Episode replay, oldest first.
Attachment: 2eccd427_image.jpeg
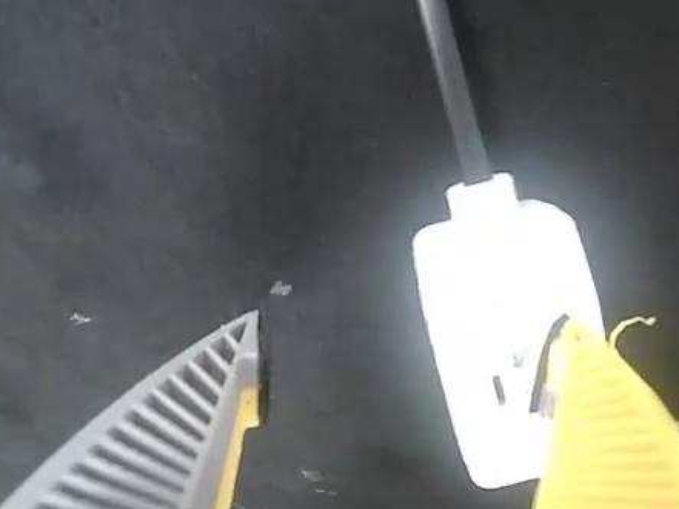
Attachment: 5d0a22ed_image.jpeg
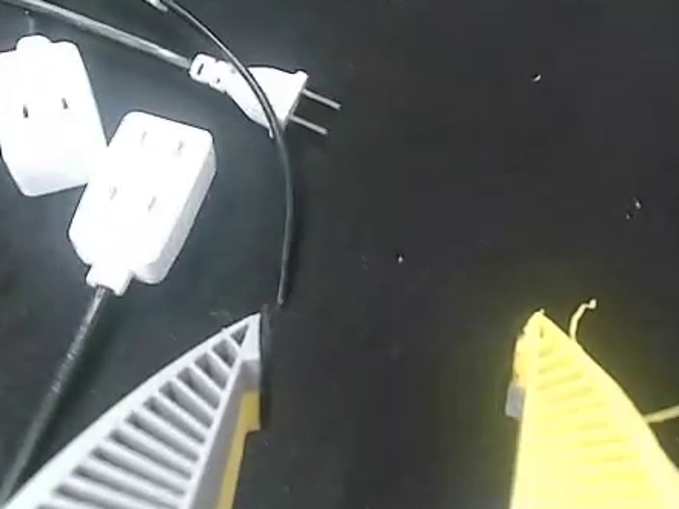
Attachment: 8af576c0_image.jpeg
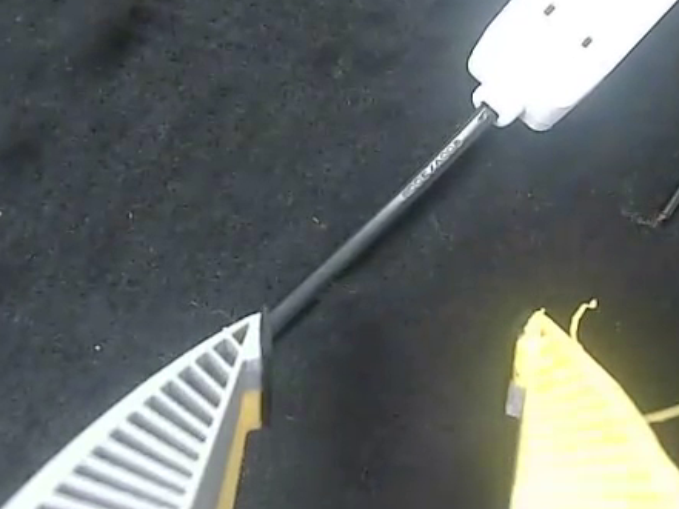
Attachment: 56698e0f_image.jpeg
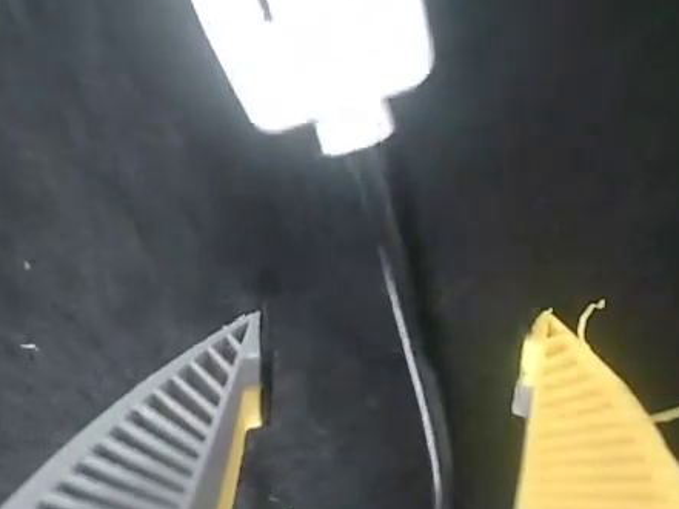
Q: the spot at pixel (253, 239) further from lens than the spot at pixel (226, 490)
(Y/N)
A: Y.
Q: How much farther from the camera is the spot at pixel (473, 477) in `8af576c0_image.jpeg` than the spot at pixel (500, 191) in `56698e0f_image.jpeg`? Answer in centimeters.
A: 3.5 centimetres.
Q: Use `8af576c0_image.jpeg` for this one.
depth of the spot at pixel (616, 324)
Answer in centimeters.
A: 17.0 centimetres.
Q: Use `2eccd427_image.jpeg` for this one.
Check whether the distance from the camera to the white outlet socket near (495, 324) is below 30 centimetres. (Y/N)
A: Y.
